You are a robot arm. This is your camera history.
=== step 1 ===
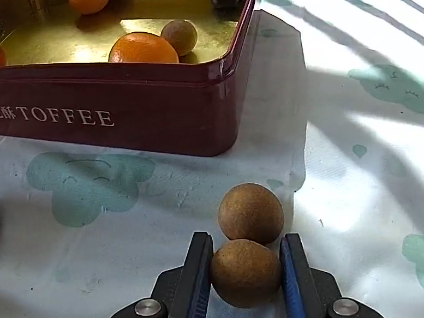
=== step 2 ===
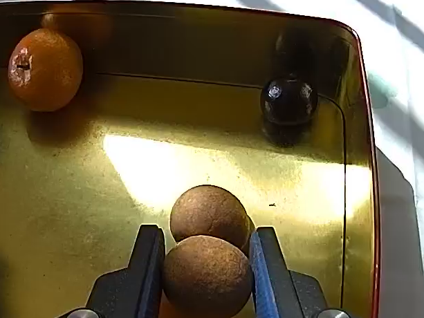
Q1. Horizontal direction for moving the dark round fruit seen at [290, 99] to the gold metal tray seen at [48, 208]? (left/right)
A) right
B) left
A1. B) left

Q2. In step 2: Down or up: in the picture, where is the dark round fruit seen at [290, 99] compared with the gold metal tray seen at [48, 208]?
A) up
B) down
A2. A) up

